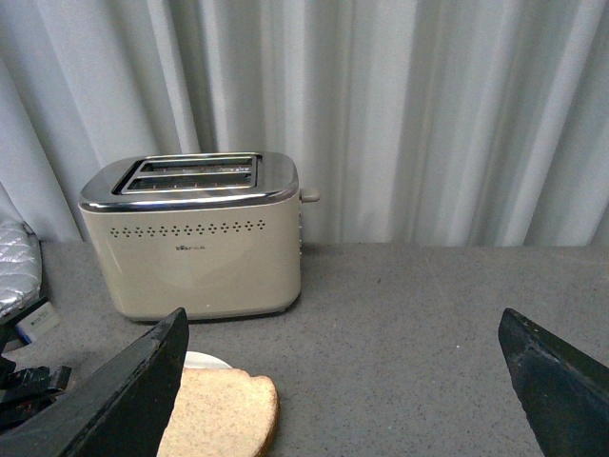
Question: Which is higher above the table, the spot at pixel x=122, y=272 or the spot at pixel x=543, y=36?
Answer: spot at pixel x=543, y=36

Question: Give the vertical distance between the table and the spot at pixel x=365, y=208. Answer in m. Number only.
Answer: 0.06

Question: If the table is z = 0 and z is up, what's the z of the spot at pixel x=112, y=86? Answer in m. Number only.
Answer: 0.27

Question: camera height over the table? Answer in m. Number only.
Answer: 0.35

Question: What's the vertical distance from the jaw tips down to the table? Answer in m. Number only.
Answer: 0.28

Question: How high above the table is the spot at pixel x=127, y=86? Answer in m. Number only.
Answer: 0.27

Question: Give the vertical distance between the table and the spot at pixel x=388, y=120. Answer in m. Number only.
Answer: 0.21

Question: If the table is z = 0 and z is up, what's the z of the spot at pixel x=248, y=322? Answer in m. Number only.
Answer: 0.00

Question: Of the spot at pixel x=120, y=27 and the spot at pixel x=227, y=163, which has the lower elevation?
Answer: spot at pixel x=227, y=163

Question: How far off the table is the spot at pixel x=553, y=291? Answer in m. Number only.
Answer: 0.00

